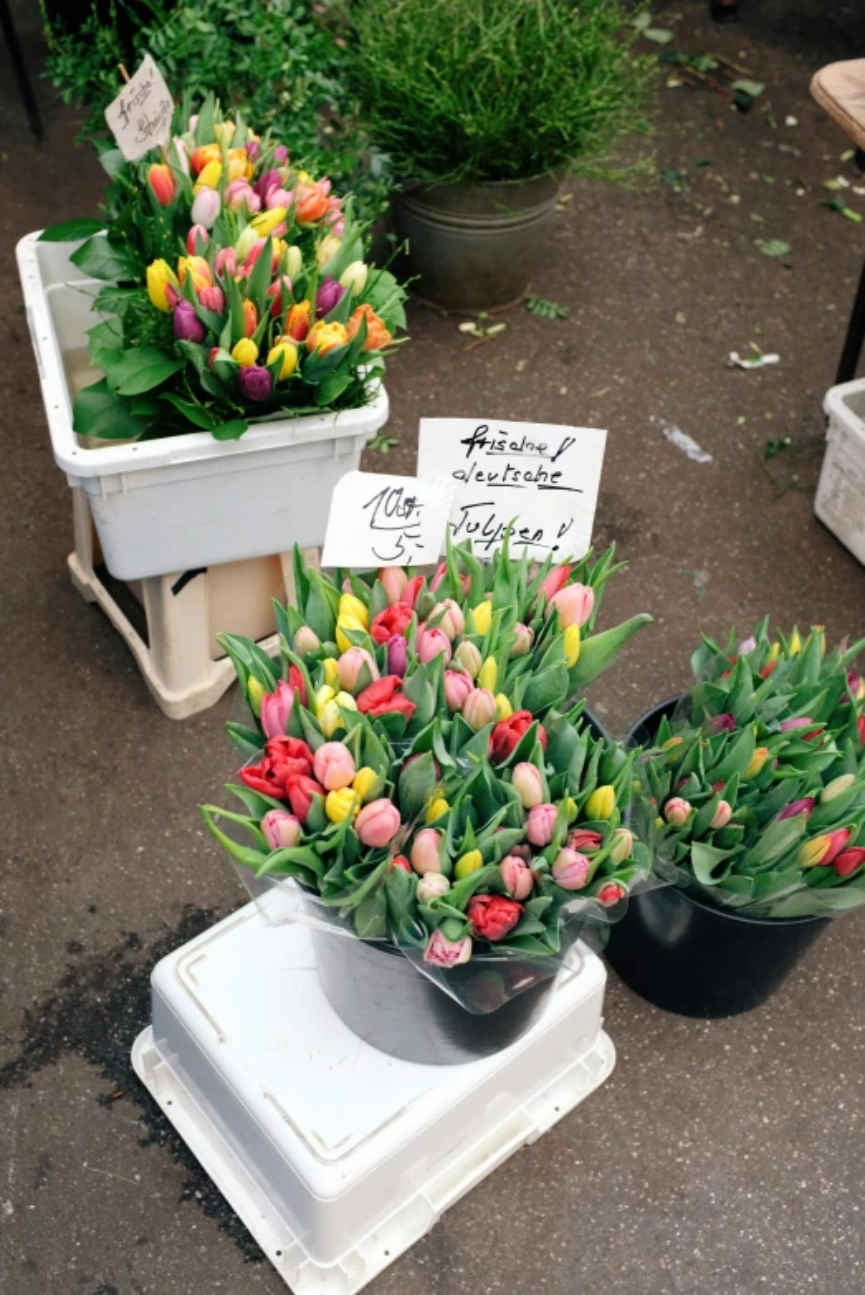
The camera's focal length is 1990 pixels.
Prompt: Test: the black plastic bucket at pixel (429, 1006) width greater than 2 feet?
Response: no

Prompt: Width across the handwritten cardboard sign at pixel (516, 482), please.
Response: about 0.7 feet

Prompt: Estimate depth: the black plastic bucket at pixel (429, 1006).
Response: about 7.1 feet

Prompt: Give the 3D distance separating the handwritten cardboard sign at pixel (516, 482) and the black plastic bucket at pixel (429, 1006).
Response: about 1.9 feet

